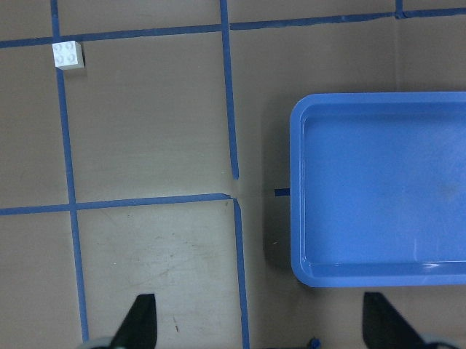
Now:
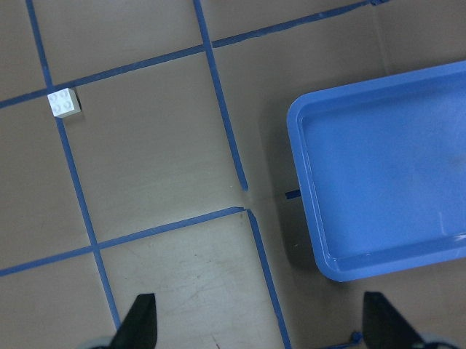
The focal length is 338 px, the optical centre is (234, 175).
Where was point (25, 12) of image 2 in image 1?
out of view
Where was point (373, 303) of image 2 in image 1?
on the gripper
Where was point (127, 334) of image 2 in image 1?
on the gripper
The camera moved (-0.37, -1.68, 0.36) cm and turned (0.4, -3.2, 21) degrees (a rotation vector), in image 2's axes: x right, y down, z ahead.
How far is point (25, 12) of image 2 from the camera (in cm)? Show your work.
Match in image 1: out of view, so can't triangulate
Depth by eye ~ 48.5 cm
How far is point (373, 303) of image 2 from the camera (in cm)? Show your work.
Match in image 1: it moves with the camera, so can't triangulate
Depth by eye ~ 13.4 cm
